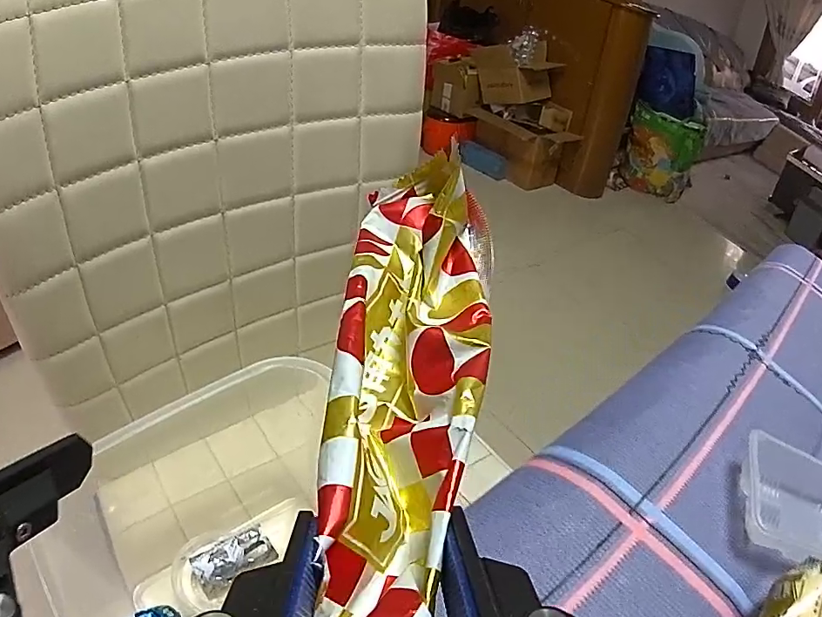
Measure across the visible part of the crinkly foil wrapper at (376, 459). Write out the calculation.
True span ≈ 3.3 cm
Opposite edges: (319, 449), (462, 475)
Span in pixels = √((462 - 319)² + (475 - 449)²) = 145 px
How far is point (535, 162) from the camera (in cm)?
194.0
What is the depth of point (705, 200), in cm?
229.7
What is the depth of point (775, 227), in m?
2.267
